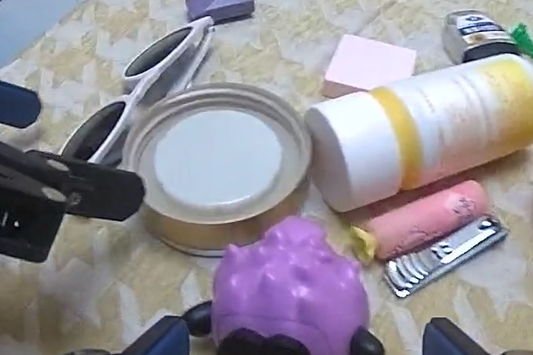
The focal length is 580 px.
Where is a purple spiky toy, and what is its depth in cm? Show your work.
Pixel: (284, 317)
Edges: (217, 348), (360, 278)
Apparent size = sqrt((360 - 217)^2 + (348 - 278)^2) = 159 px
Actual size: about 4.9 cm
Depth = focal length * actual size / apparent size = 580 * 4.9 / 159 = 17.9 cm
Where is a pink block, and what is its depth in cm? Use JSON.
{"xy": [362, 64], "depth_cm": 29.1}
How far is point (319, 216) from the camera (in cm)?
24.2
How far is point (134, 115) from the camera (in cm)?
24.7
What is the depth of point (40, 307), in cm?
20.8
